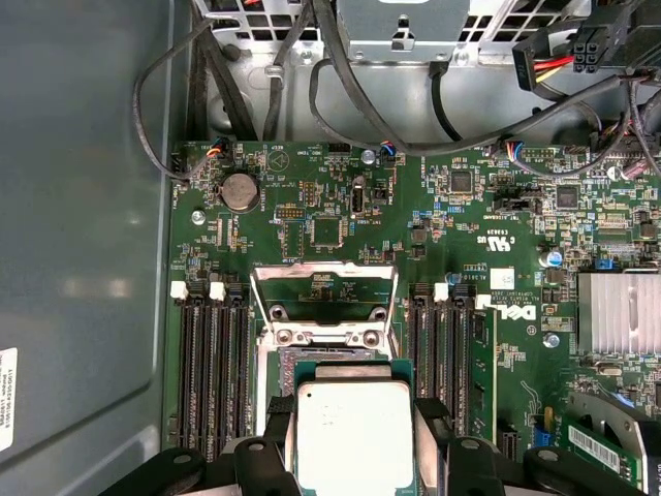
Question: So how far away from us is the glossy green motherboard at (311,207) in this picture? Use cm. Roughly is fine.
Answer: 23 cm

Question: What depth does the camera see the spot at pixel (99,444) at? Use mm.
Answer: 171 mm

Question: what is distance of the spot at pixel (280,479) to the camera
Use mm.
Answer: 88 mm

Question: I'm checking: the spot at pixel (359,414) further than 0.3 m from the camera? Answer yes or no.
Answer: No

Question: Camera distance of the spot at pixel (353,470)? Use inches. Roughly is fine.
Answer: 5 in

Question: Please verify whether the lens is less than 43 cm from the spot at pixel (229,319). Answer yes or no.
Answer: Yes

